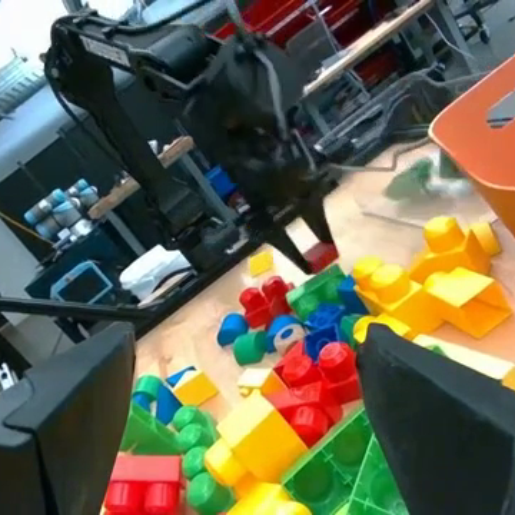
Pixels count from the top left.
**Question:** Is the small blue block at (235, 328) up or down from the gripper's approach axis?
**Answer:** Shift down.

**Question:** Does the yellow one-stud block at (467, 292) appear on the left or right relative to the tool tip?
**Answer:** Hmm, right.

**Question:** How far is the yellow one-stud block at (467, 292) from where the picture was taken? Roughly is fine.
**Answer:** Around 319 mm.

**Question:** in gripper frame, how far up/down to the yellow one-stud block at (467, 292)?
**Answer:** Move the gripper 78 mm down.

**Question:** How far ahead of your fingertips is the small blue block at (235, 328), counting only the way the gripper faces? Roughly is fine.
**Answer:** That'd be 387 mm.

